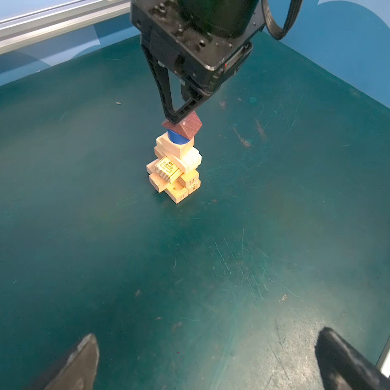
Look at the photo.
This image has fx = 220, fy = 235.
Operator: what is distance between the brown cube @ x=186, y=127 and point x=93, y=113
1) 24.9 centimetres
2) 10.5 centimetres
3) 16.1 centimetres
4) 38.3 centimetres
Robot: 1
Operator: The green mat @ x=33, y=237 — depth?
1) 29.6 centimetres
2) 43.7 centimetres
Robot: 1
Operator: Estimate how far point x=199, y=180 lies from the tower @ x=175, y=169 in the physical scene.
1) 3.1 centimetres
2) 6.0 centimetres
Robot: 2
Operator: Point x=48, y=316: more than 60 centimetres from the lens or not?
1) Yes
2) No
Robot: 2
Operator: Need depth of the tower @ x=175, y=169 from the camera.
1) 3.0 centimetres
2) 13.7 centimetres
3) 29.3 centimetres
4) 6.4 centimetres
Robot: 3
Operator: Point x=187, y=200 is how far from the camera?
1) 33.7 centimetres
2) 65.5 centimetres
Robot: 1
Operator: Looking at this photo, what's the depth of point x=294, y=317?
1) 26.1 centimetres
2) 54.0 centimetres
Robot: 1
